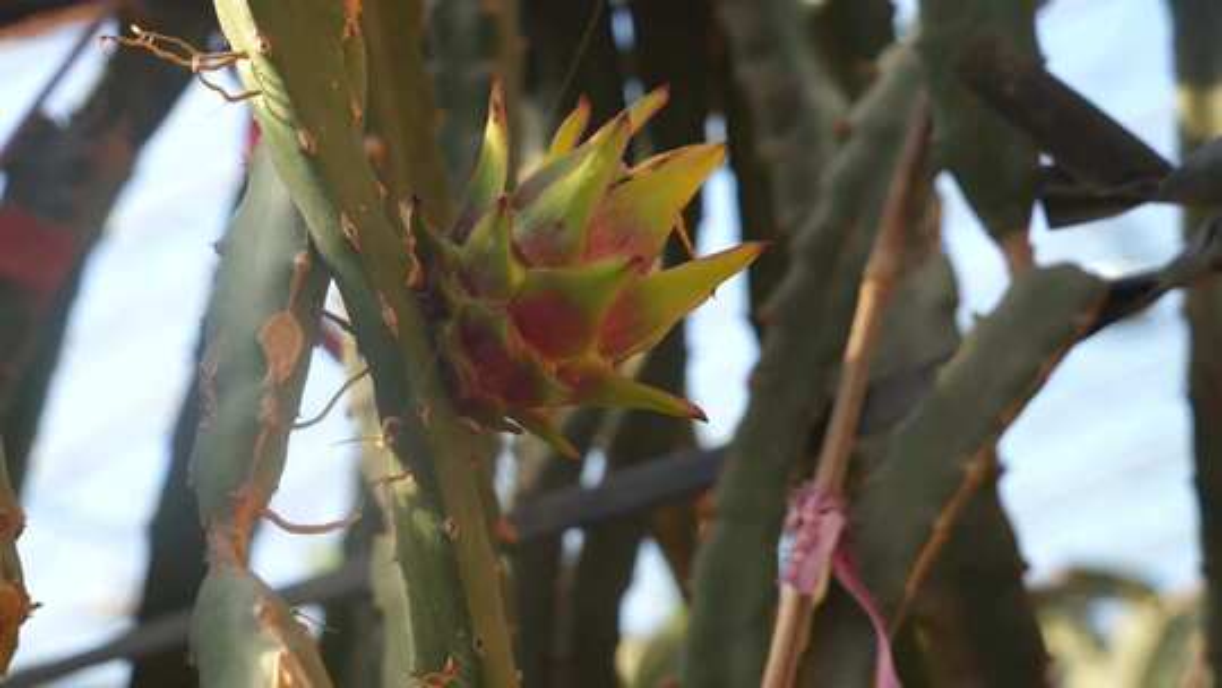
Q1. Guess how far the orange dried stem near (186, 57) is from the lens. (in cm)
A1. 104.2 cm

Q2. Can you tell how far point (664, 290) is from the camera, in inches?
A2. 26.6 in

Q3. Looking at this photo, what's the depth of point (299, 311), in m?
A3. 0.682 m

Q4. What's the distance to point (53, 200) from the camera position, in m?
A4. 1.022 m

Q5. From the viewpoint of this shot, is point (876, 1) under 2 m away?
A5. yes

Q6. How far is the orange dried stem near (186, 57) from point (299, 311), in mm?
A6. 374 mm

